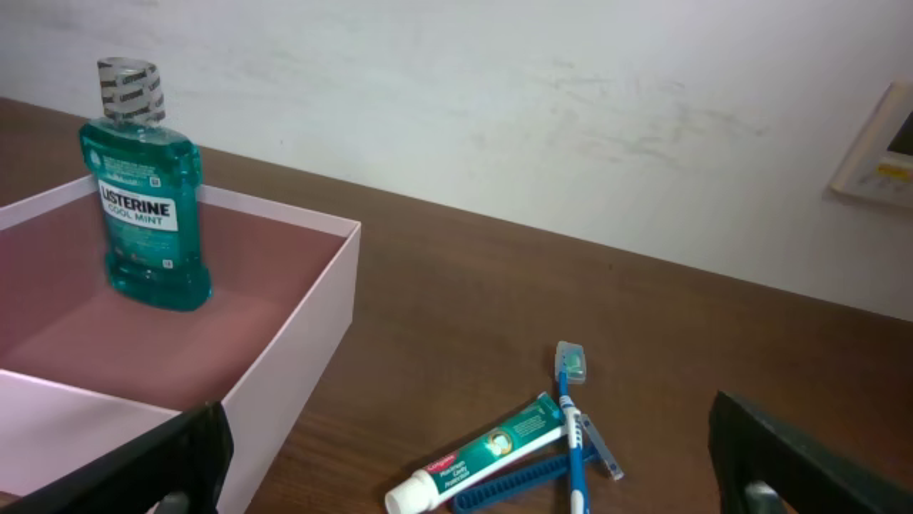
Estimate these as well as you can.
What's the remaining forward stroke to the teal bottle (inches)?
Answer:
8.6
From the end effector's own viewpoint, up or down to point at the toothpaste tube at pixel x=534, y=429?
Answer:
down
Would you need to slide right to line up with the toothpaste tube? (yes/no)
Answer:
Yes
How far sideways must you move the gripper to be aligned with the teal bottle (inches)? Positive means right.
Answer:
-7.9
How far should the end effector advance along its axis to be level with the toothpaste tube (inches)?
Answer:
6.3
